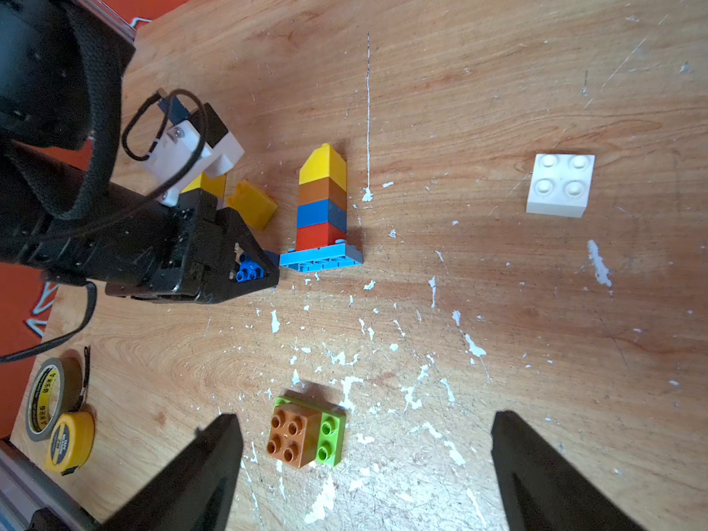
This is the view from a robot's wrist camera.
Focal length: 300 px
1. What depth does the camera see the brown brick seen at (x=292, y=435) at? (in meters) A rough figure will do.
0.22
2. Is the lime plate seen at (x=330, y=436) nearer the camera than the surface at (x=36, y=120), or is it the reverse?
surface at (x=36, y=120)
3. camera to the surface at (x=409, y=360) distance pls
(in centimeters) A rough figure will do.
22
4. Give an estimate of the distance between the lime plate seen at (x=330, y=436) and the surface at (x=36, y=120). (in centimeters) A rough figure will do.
25
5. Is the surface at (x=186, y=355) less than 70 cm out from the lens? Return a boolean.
true
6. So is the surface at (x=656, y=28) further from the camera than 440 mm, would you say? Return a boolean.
false
